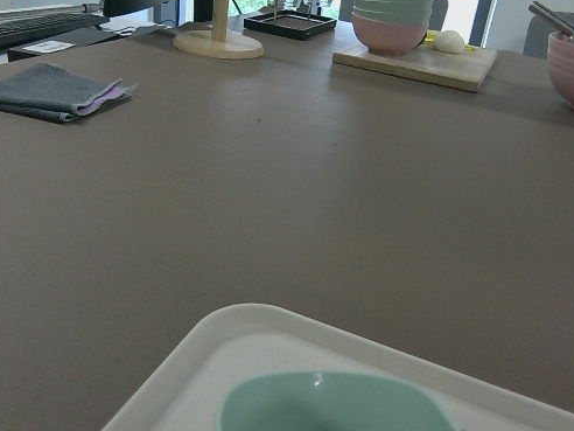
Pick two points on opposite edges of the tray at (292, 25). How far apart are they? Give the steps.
True size ≈ 16.3 cm
Opposite edges: (250, 17), (327, 30)
Size in pixels = √((327 − 250)² + (30 − 17)²) = 78 px
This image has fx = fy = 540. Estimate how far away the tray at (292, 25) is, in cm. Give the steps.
Distance = focal length × true size ÷ size in pixels = 540 × 16.3 ÷ 78 = 112.8 cm
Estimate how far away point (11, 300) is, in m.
0.293
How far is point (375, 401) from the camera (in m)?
0.179
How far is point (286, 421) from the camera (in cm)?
17.8
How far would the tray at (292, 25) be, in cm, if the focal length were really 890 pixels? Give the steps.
Distance = focal length × true size ÷ size in pixels = 890 × 16.3 ÷ 78 = 186.0 cm
